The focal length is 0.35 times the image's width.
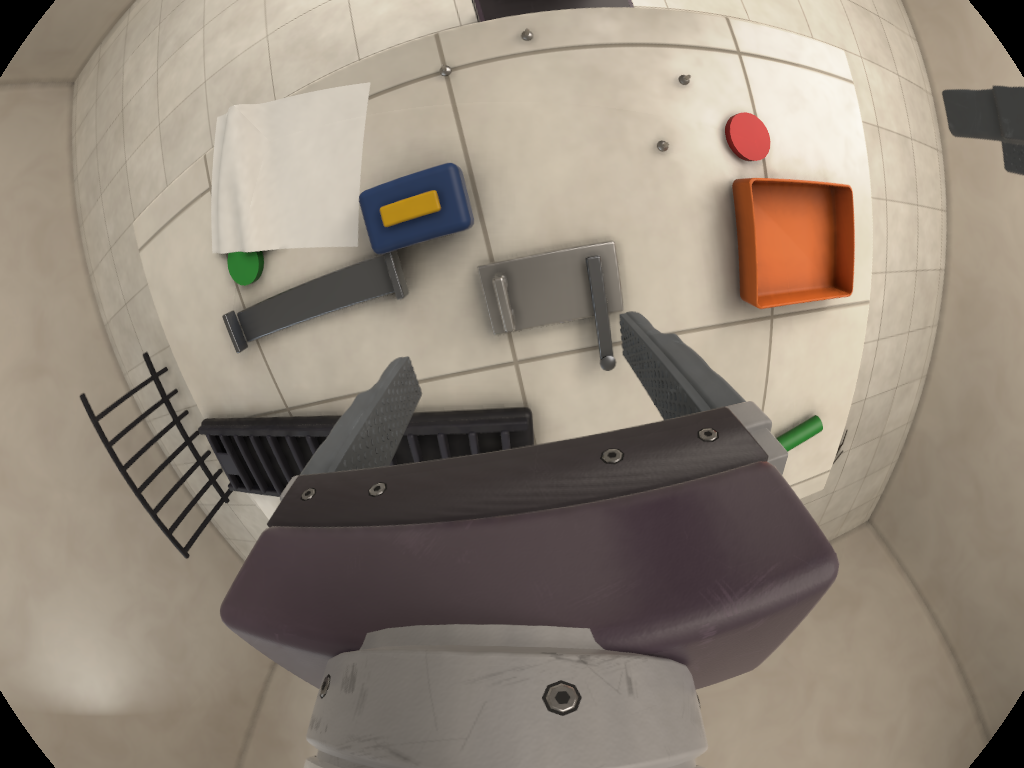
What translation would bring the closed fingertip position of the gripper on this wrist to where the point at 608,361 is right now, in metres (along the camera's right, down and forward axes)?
(0.091, -0.007, 0.153)

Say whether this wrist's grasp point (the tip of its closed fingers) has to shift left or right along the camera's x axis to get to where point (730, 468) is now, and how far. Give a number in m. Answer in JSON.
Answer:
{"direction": "right", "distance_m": 0.038}

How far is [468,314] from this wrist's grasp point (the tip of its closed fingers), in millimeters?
174

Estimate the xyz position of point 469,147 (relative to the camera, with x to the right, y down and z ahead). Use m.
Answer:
(-0.038, -0.211, 0.272)

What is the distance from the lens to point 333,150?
268 mm

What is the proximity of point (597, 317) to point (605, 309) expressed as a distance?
1.1cm

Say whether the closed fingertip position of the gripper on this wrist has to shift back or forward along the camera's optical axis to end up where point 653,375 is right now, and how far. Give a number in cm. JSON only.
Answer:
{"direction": "back", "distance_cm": 5.5}

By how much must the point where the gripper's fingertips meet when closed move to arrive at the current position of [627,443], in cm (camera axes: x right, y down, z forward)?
(2.1, 2.7, -11.5)

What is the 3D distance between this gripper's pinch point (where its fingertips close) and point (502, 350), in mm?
177

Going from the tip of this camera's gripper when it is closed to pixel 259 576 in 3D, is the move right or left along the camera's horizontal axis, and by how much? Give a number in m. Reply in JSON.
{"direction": "left", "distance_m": 0.052}

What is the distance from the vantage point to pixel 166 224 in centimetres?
28.3

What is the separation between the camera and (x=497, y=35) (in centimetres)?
21.8

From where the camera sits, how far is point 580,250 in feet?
1.00

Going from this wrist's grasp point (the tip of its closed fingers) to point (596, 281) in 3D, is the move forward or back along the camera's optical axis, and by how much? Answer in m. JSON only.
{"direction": "forward", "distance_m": 0.123}

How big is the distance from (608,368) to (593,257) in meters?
0.11

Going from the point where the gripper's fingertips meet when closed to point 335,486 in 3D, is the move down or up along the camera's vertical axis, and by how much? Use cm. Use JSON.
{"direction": "down", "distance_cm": 4.0}

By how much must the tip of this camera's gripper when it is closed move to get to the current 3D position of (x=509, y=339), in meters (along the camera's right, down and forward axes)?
(-0.005, -0.029, 0.170)

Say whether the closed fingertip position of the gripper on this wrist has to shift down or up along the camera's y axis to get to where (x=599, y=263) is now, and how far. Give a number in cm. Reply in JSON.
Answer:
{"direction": "up", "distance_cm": 9.2}

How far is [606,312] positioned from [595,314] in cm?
1.1

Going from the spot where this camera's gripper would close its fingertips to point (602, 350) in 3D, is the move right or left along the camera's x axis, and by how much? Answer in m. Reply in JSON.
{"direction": "right", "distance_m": 0.085}
